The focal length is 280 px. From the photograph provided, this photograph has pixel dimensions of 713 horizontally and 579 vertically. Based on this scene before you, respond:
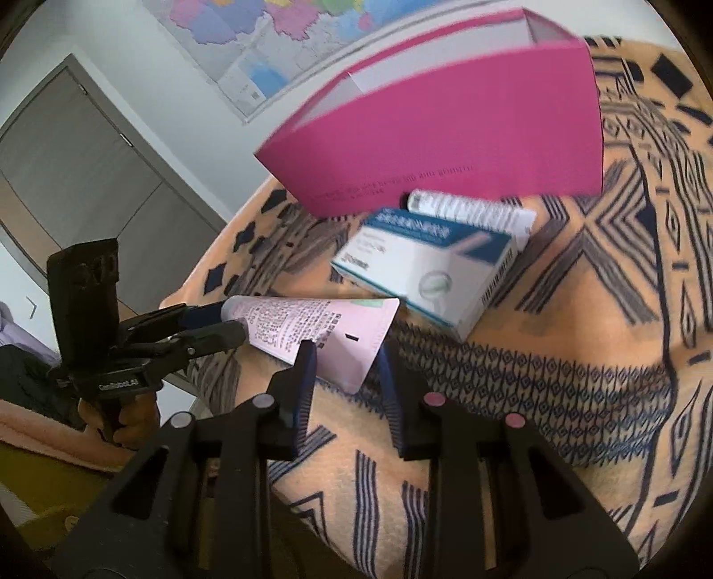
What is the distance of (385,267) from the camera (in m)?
0.17

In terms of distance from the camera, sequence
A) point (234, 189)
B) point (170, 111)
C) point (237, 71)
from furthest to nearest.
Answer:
point (234, 189) → point (170, 111) → point (237, 71)

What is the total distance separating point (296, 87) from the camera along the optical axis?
505 millimetres

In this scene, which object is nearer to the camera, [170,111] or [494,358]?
[494,358]

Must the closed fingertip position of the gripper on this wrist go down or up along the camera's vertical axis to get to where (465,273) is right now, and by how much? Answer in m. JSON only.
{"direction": "up", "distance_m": 0.040}

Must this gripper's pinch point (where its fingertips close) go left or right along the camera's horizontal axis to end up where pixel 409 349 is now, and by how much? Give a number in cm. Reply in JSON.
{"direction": "right", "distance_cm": 3.5}

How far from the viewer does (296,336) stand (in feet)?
0.47

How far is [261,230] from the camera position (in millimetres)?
392

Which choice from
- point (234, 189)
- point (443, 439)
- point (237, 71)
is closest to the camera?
point (443, 439)

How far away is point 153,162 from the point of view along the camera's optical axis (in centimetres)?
106.5

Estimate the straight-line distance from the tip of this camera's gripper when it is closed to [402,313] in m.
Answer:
0.05

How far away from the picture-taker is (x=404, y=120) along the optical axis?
153mm

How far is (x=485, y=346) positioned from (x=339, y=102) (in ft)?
1.20

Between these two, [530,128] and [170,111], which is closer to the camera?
[530,128]

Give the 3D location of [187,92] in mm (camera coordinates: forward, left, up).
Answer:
(653, 536, 634)

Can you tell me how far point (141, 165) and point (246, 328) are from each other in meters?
1.43

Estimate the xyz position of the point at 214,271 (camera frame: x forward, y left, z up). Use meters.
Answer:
(0.409, 0.212, 0.014)

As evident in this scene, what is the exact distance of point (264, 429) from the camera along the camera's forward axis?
0.225ft

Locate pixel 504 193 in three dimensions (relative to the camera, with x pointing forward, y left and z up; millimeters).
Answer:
(167, -114, 62)

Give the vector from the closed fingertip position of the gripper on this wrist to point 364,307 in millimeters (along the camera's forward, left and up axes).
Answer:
(9, -9, 22)

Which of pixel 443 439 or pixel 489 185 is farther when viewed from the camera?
pixel 489 185

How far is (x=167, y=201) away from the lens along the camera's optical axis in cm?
116.2

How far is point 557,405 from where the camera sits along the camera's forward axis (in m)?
0.08

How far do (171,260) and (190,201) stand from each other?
32.6 centimetres

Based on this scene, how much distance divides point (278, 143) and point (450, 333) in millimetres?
208

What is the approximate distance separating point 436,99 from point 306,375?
160 mm

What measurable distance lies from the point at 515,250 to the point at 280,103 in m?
0.66
